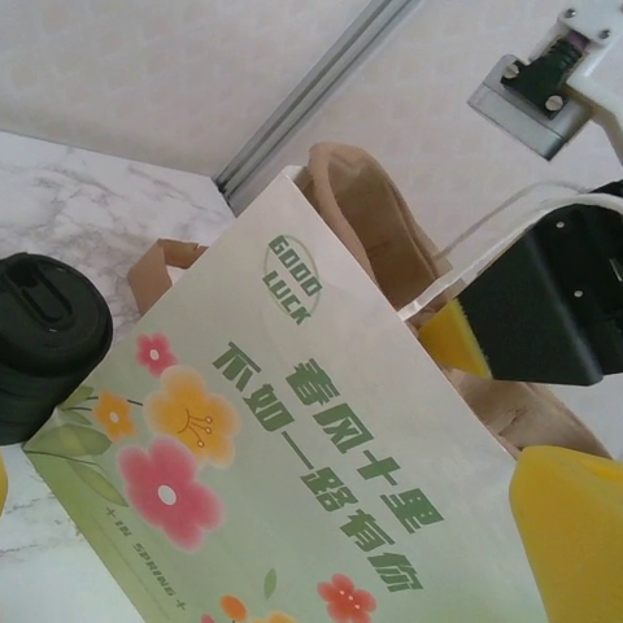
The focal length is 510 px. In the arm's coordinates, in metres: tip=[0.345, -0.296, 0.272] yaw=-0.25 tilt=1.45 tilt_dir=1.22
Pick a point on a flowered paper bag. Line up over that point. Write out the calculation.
Flowered paper bag: pixel (295, 454)
Spot straight below the gripper: below the image
Gap right in the image ≈ 0.084 m
Gap up in the image ≈ 0.082 m
Image right, in the arm's axes = (cos(yaw), sin(yaw)) = (cos(-0.25), sin(-0.25)) = (0.969, -0.247)
Image up, in the arm's axes = (-sin(yaw), cos(yaw)) = (0.247, 0.969)
Move = gap right · image right + gap up · image up = 0.084 · (0.969, -0.247) + 0.082 · (0.247, 0.969) = (0.102, 0.059) m
Target = tip + move = (0.345, -0.296) + (0.102, 0.059) = (0.447, -0.237) m
Distance to move = √(0.102² + 0.059²) = 0.118 m
Already lined up (within 0.02 m)? 0.118 ≥ 0.02, so no
